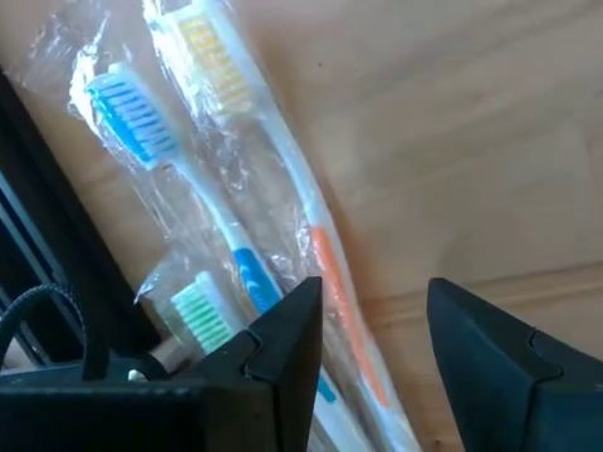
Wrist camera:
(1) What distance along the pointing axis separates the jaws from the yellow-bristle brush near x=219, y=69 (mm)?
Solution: Around 20 mm.
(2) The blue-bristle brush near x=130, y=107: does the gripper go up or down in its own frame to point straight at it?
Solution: Up.
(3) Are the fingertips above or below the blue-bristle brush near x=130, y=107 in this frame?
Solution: Below.
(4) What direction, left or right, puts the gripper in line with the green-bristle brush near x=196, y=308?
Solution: Left.
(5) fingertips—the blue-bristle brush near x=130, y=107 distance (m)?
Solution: Around 0.087 m.
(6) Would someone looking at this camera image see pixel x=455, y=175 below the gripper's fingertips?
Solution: No.
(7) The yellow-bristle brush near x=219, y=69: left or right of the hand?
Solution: Left.
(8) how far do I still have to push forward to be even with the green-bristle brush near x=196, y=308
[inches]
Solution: Around 1.0 in.
